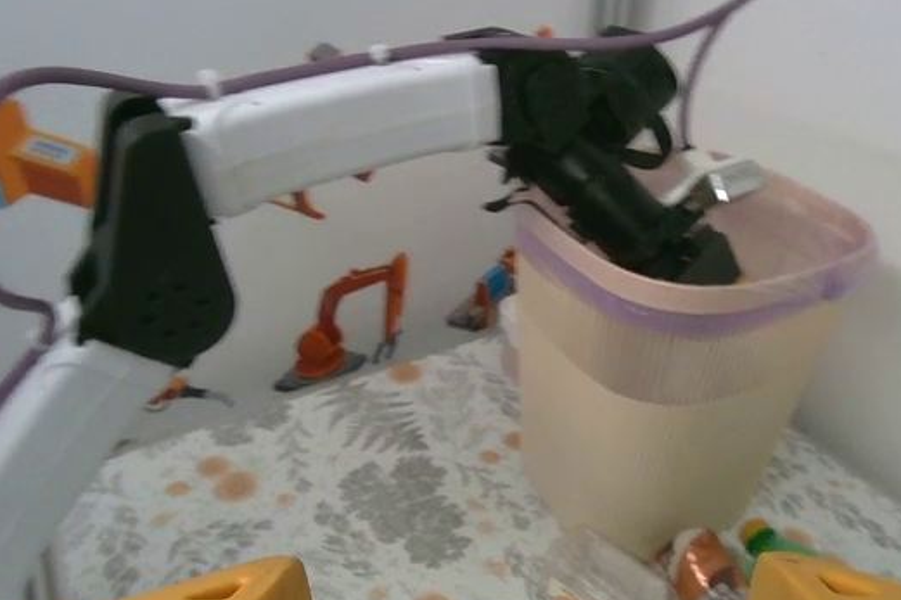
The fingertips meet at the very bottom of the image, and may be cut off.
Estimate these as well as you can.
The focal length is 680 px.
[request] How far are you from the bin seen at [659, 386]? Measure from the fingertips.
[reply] 404 mm.
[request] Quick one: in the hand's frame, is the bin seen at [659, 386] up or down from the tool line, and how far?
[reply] Down: 172 mm.
